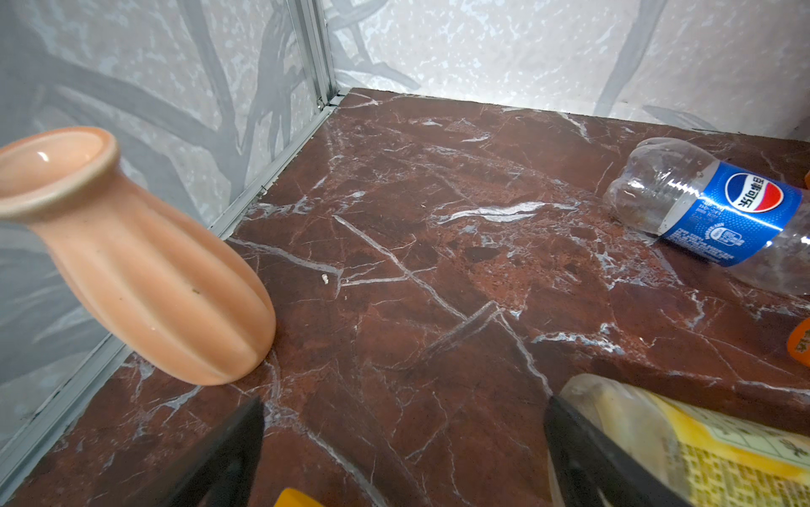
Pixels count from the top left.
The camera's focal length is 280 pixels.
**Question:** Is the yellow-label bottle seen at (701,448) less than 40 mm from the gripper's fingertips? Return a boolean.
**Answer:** false

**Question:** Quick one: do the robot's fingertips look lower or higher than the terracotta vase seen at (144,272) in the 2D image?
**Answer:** lower

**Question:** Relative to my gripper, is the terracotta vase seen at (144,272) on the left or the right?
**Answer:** left

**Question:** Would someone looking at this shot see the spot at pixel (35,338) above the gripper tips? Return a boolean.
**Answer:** true

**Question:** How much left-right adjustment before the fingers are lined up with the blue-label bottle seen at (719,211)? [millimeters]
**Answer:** 211 mm right

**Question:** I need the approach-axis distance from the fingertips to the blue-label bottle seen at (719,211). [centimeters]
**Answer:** 11.5 cm

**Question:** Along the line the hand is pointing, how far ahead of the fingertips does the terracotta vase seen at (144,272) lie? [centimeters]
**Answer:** 2.9 cm

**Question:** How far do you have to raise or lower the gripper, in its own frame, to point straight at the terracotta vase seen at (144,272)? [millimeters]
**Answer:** 36 mm up

